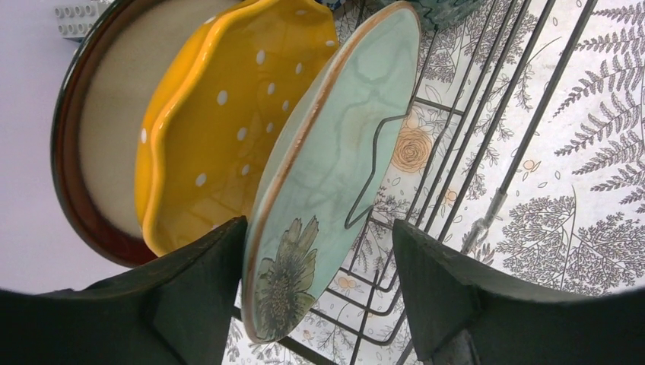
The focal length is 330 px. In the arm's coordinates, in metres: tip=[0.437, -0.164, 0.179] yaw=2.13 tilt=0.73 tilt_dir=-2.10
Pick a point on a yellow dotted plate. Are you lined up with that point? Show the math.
Yellow dotted plate: at (252, 58)
Where the gripper would land if lowered vertically: (392, 166)
Gap right in the picture ≈ -0.054 m
Gap up in the picture ≈ 0.079 m
Picture right, in the arm's axes = (cos(yaw), sin(yaw)) = (cos(2.13), sin(2.13)) = (-0.531, 0.848)
Picture up, in the arm's axes = (-sin(yaw), cos(yaw)) = (-0.848, -0.531)
Move = gap right × picture right + gap up × picture up = -0.054 × (-0.531, 0.848) + 0.079 × (-0.848, -0.531) = (-0.038, -0.088) m
Goal = tip + move = (0.437, -0.164) + (-0.038, -0.088) = (0.399, -0.252) m
Length of the move = √((-0.038)² + (-0.088)²) = 0.096 m
Lined up (within 0.02 m)? 0.096 ≥ 0.02, so no
